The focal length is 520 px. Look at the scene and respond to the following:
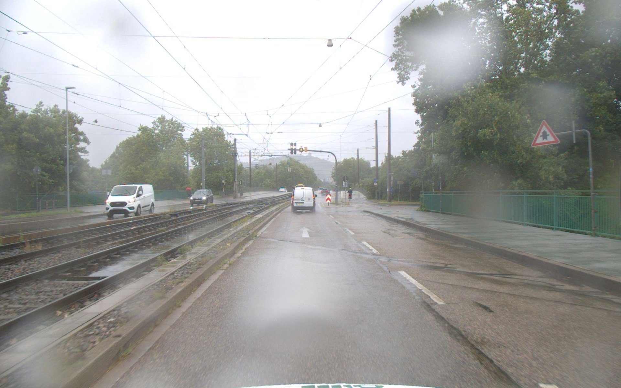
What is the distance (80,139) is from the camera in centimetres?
4720

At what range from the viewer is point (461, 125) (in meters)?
28.3

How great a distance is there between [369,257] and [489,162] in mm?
19160

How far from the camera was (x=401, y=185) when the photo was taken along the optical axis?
244ft

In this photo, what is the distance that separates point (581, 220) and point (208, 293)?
42.1ft

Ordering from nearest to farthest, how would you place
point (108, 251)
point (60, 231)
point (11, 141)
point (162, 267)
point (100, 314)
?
point (100, 314), point (162, 267), point (108, 251), point (60, 231), point (11, 141)

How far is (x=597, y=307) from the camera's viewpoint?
6.99m

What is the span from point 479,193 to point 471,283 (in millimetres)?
19833

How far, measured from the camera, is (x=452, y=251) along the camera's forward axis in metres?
13.5

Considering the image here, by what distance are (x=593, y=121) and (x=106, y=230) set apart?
105 ft

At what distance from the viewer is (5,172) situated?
37.6 m

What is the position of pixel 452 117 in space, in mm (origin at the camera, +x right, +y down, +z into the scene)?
(7890, -4035, 30092)

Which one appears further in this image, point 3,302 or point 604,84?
point 604,84

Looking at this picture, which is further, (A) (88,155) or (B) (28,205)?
(A) (88,155)

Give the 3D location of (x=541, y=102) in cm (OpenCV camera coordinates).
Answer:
(1553, -578, 3583)

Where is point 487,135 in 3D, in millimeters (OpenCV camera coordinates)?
(8824, -2679, 26767)

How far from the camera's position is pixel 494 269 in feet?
34.1

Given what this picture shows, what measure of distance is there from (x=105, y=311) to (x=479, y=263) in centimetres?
781

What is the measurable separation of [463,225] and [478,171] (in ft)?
32.1

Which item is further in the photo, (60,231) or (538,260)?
(60,231)

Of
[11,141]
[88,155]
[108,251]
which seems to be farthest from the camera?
[88,155]

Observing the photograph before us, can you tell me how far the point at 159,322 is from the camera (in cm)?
587

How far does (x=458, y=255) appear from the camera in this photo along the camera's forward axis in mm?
12579
